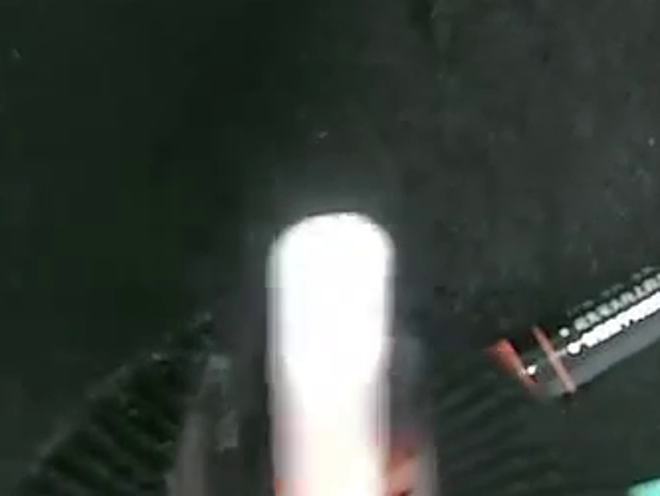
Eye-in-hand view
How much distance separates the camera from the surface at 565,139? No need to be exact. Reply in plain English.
The depth is 13 cm.
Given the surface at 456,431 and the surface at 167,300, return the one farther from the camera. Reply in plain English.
Probably the surface at 167,300.
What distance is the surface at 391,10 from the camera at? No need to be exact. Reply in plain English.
Its depth is about 12 cm.
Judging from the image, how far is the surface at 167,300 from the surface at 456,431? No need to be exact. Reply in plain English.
They're about 5 cm apart.
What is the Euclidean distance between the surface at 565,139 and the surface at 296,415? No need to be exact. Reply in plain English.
Approximately 5 cm.
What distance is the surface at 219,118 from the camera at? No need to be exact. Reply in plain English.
Looks like 12 cm.
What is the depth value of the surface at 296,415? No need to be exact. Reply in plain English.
I'd say 12 cm.
